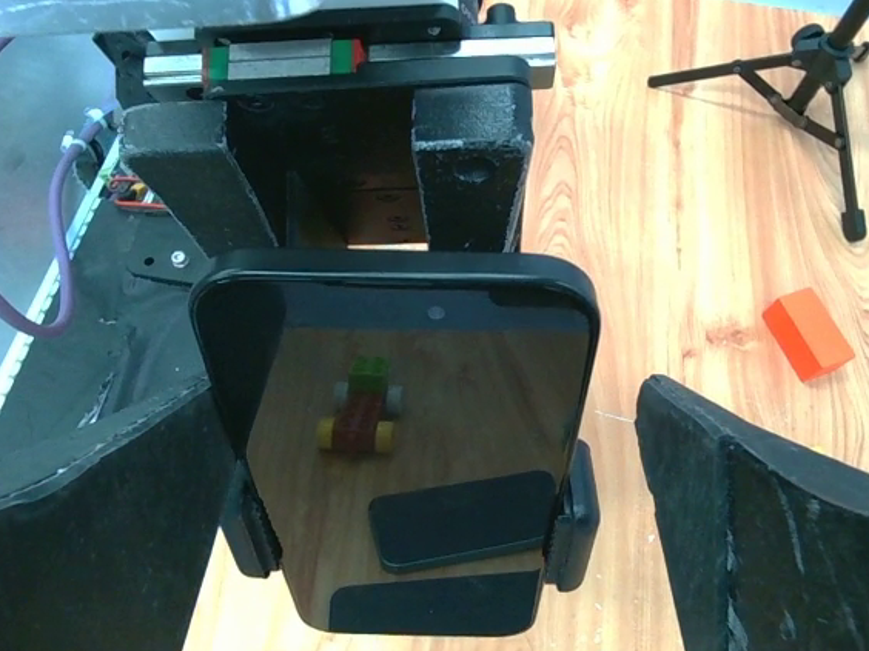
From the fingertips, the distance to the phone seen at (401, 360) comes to 3 centimeters.
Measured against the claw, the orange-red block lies right.
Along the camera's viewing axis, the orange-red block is 40 centimeters out.
